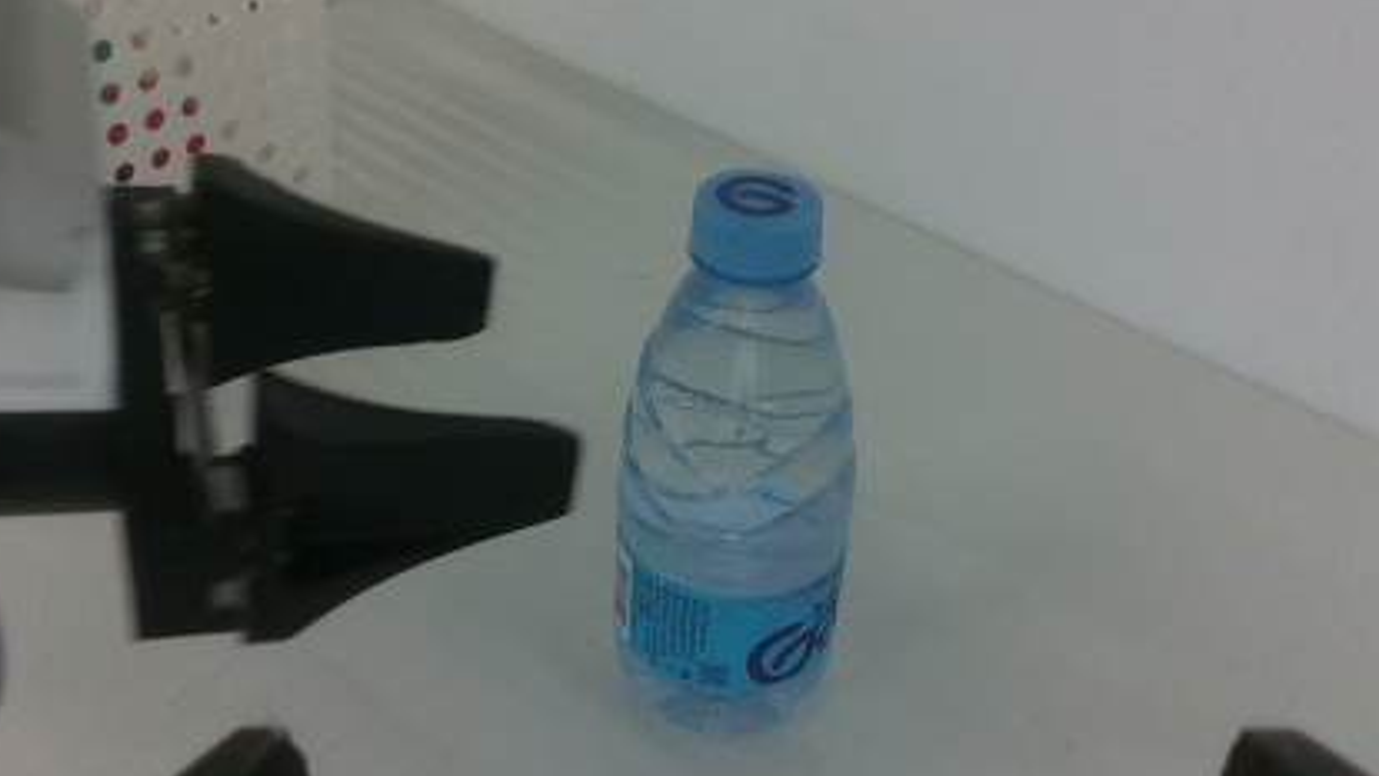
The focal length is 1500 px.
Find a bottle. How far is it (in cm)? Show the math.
Pixel: (741, 414)
Endpoints: (625, 440), (854, 464)
Size in pixels = √((854 − 625)² + (464 − 440)²) = 230 px
Physical size ≈ 5.9 cm
Distance from the camera = focal length × physical size ÷ size in pixels = 1500 × 5.9 ÷ 230 = 38.5 cm
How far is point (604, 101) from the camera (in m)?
0.75
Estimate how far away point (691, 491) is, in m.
0.38
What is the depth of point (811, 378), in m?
0.37
